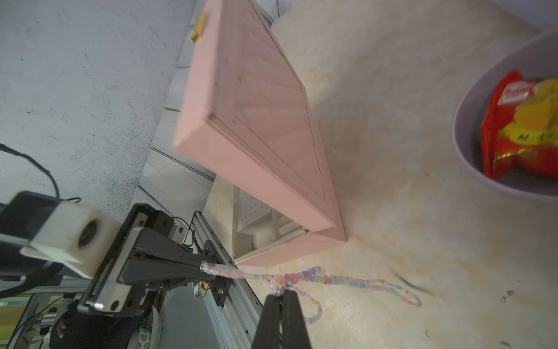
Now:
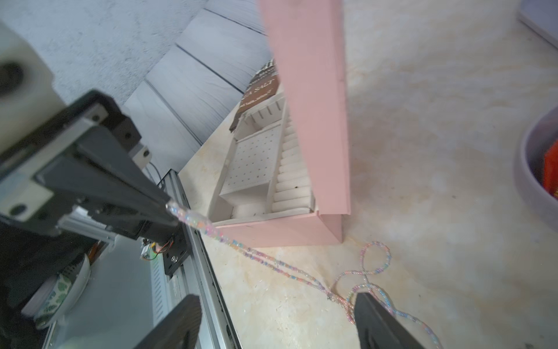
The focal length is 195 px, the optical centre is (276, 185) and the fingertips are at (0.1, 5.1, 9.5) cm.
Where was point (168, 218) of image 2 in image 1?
[206, 275]
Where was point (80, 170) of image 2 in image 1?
[142, 264]
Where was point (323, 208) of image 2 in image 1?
[313, 228]
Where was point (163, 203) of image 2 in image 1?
[199, 265]
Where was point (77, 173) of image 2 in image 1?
[141, 267]
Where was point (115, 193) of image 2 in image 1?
[168, 271]
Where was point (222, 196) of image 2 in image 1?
[239, 231]
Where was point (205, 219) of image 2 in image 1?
[230, 266]
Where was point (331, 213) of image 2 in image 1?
[321, 229]
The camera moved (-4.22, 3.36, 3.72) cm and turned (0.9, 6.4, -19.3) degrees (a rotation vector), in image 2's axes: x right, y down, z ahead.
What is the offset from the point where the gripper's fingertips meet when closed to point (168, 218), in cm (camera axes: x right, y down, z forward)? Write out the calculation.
In image 1: (206, 275)
Lens distortion: small, but non-square pixels can throw off triangulation
Depth by eye ≈ 15.2 cm
Right of the camera ≈ -8.4 cm
Down from the camera ≈ 2.4 cm
Offset = (right, down, depth) - fingertips = (-8.4, 2.4, 15.2) - (0.1, 5.1, 9.5) = (-8.5, -2.7, 5.7) cm
Would the fingertips close on that exact spot? no
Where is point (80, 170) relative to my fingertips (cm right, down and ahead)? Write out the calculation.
In image 1: (142, 264)
Lens distortion: small, but non-square pixels can throw off triangulation
Depth by eye ≈ 12.8 cm
Right of the camera = (x - centre x) * depth / focal length = (80 - 276) * 12.8 / 195 = -12.9 cm
Down from the camera = (y - centre y) * depth / focal length = (170 - 185) * 12.8 / 195 = -1.0 cm
Offset = (right, down, depth) - fingertips = (-12.9, -1.0, 12.8) - (0.1, 5.1, 9.5) = (-13.0, -6.1, 3.3) cm
Would the fingertips close on that exact spot? no
